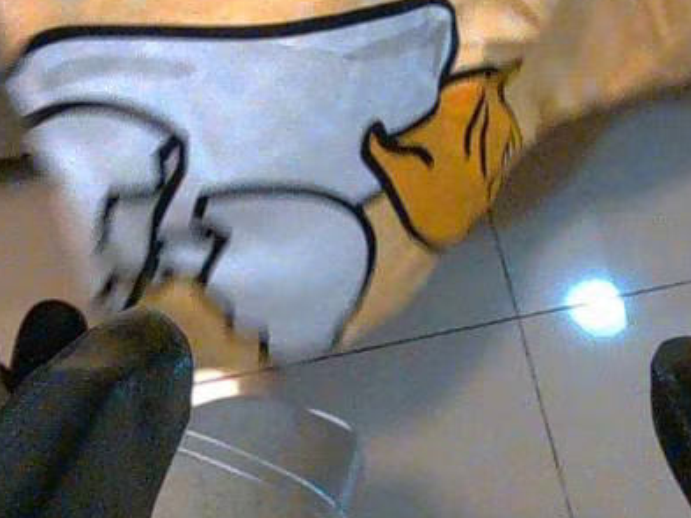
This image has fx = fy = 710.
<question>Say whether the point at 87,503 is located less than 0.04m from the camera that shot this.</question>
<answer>nope</answer>
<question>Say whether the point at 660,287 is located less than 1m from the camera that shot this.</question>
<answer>yep</answer>
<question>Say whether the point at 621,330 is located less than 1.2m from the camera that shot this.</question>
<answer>yep</answer>
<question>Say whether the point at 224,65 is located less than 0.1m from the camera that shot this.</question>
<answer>nope</answer>
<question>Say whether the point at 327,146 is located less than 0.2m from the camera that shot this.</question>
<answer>nope</answer>
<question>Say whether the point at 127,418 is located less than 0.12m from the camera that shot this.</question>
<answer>yep</answer>
